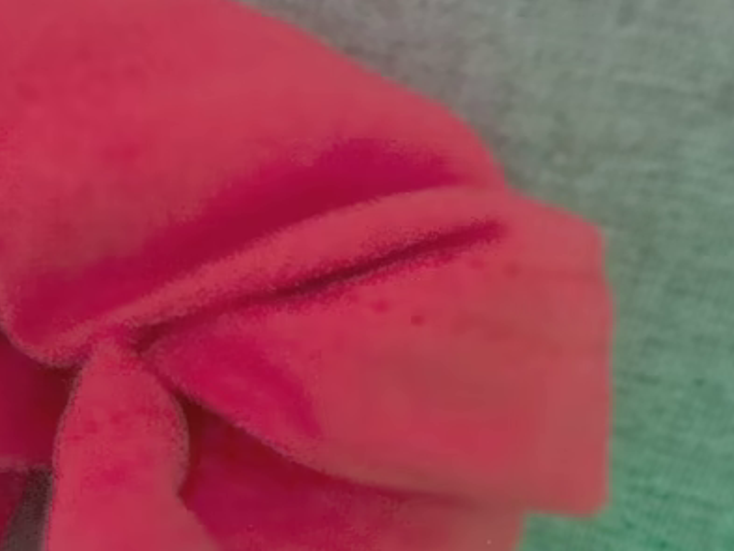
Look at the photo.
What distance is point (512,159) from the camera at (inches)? About 3.2 in.
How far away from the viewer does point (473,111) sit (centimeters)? About 8.0 cm.
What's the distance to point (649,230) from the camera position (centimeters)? About 8.1 cm.
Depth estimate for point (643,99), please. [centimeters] About 7.9 cm.
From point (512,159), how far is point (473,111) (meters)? About 0.005 m.
